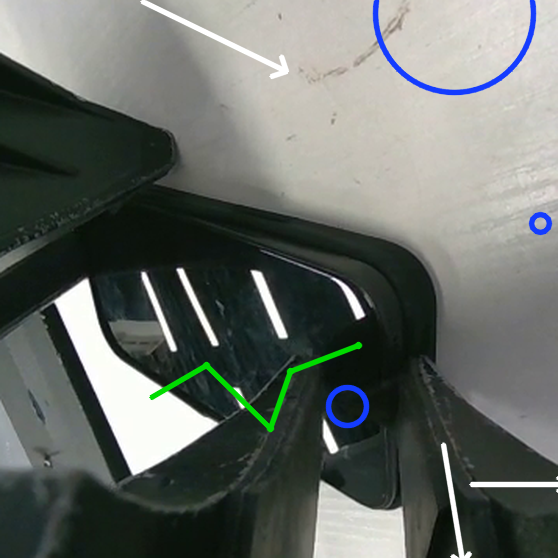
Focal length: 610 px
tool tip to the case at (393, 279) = 0.03m
